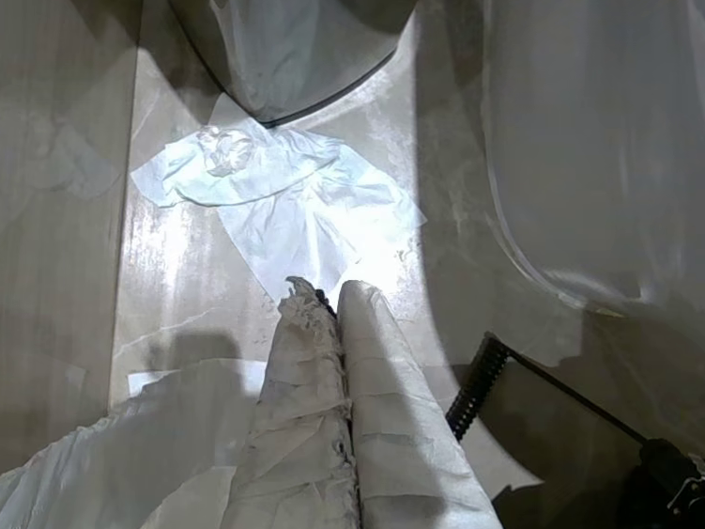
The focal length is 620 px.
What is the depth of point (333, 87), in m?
0.525
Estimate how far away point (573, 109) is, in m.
0.434
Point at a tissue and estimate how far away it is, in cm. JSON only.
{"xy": [284, 196], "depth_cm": 54.7}
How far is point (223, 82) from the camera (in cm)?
52.8
